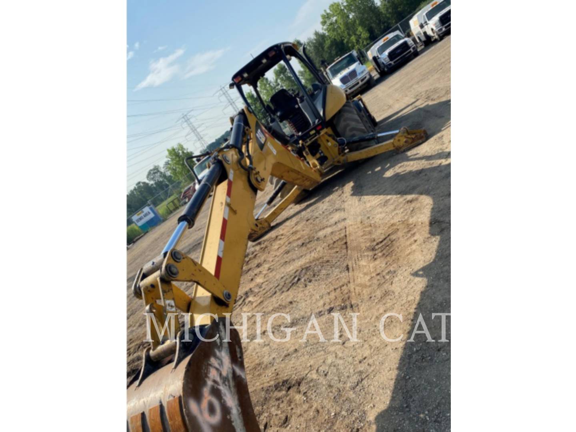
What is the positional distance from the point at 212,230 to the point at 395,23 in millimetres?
46727

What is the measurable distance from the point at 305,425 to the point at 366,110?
7.93 metres

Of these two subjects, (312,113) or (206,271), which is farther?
(312,113)

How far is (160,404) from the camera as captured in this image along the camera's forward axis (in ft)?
6.53

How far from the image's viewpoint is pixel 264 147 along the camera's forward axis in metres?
5.04

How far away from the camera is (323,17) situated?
45656 mm

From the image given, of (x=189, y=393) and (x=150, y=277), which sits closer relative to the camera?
(x=189, y=393)

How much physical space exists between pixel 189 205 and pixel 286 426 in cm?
180

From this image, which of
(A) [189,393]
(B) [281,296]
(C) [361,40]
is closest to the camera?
(A) [189,393]

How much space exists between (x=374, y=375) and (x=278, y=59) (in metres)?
6.03

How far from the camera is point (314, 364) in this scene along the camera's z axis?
128 inches

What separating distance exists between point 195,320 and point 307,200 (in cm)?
529

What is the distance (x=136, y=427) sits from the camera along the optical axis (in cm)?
204

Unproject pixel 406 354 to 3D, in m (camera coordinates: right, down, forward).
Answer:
(0.86, 1.00, 2.85)

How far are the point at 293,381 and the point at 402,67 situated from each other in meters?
20.5

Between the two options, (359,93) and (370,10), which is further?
(370,10)

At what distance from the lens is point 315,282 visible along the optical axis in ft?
14.7

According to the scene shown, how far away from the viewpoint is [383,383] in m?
2.74

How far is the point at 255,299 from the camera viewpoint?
4926 mm

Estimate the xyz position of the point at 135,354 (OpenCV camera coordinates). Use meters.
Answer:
(-2.00, 1.82, 5.18)

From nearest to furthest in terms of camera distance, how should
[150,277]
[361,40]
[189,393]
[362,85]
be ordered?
[189,393], [150,277], [362,85], [361,40]

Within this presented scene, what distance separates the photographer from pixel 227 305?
9.11 ft

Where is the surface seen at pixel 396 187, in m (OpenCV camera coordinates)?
(1.52, -0.40, 5.54)
